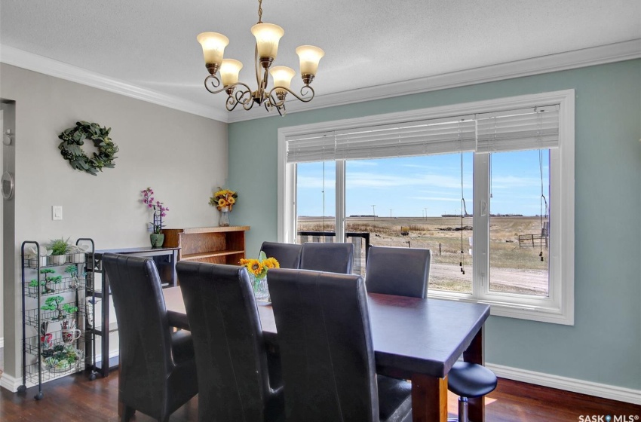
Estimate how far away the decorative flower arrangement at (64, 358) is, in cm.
279.7
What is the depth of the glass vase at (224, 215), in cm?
428.9
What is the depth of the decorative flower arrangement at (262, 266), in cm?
224.4
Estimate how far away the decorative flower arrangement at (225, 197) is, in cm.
421.5
